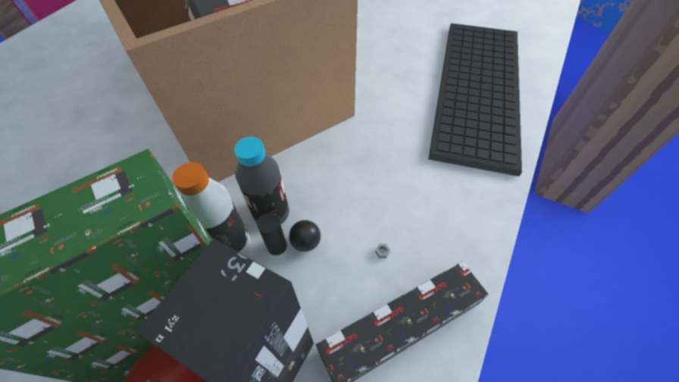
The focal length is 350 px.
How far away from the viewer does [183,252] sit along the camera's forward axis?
0.268 meters

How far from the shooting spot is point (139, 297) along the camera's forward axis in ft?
0.899

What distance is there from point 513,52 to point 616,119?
2.468ft

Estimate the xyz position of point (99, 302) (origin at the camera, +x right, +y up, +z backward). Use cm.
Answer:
(-17.2, -8.0, -25.1)

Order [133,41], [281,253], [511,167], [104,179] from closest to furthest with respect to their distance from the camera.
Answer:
[104,179] < [133,41] < [281,253] < [511,167]

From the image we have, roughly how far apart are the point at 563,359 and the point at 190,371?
1.285 m

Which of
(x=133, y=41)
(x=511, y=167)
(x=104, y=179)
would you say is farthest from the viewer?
(x=511, y=167)

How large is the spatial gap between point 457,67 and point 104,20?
2.435ft

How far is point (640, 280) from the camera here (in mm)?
1309

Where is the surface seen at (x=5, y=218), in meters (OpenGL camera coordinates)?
(-0.215, -0.018, -0.226)

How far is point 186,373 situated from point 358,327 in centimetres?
16.1

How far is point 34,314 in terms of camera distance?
0.731 ft

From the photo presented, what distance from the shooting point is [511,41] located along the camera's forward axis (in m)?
0.661

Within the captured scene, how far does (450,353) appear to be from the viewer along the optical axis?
0.374 m

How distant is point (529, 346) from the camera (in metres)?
1.186

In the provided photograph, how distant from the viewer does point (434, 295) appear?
37.2 cm

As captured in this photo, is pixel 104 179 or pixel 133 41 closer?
pixel 104 179

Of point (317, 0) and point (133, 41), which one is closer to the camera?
point (133, 41)

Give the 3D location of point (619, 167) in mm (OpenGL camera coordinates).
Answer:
(996, 85, -1247)

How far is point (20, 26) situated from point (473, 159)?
7.021 feet

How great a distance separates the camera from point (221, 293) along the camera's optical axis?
219mm

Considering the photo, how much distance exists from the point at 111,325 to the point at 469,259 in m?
0.376

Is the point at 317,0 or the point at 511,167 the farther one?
the point at 511,167
